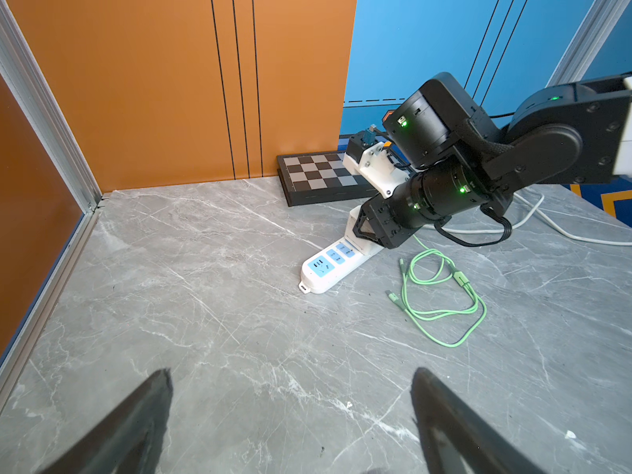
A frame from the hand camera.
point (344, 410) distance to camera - 31.9 cm
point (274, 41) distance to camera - 51.5 cm
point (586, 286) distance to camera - 49.5 cm
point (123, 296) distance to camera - 39.1 cm
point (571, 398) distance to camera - 36.0 cm
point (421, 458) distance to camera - 29.7 cm
